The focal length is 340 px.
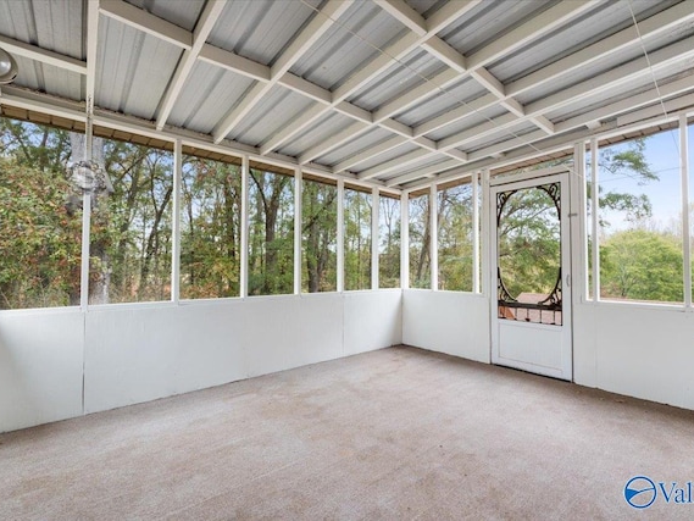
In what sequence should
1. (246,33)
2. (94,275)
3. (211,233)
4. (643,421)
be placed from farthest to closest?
(211,233)
(94,275)
(643,421)
(246,33)

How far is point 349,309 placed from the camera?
16.9 feet

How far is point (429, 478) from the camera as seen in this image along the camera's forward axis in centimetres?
210

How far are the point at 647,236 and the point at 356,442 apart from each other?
11.2 feet

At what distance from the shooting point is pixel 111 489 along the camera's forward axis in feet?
6.82

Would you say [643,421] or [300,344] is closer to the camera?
[643,421]

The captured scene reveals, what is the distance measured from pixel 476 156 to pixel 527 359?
260 centimetres

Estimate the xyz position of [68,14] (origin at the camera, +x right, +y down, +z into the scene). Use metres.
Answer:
(-1.64, -1.46, 2.11)

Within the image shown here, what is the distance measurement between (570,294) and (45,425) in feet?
17.0

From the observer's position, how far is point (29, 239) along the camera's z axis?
3.00 m

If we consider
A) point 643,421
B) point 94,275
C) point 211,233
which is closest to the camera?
point 643,421

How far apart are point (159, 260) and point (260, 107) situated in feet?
6.10

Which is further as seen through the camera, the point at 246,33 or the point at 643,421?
the point at 643,421

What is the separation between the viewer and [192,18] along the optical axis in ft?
7.03

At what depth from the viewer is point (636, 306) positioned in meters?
3.31

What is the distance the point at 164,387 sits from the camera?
3.55 metres

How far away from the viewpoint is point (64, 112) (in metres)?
3.11

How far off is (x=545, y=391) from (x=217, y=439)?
3.19m

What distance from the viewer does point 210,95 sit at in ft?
10.0

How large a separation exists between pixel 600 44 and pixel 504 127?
3.85ft

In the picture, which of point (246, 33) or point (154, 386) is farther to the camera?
point (154, 386)

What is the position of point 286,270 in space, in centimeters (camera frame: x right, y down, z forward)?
(-80, 13, 460)

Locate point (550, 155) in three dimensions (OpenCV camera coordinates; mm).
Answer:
(2433, -1249, 4013)
